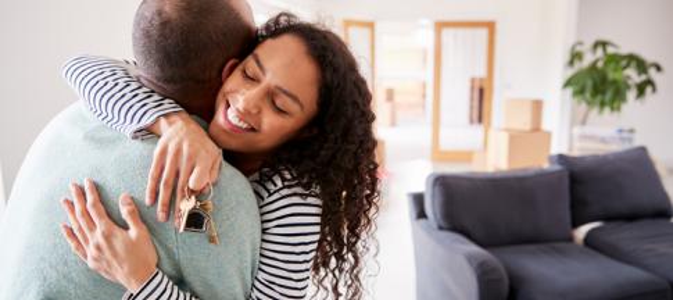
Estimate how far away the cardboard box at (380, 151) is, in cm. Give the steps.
Edge pixels: (380, 139), (380, 166)
Physical span ≈ 31.3 cm
Apparent span = 166 − 139 = 27 px
Focal length ≈ 480 px
Distance = focal length × physical span / apparent span = 480 × 31.3 / 27 = 556.4 cm
